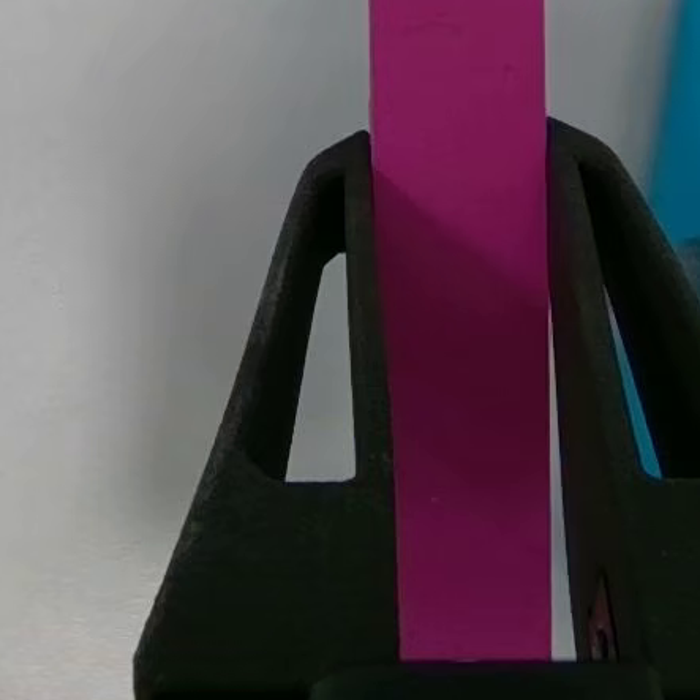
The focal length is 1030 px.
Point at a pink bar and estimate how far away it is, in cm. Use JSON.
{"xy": [454, 100], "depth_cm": 12.2}
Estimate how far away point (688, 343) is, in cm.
9.9
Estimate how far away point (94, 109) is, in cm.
16.4
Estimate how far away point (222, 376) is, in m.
0.164
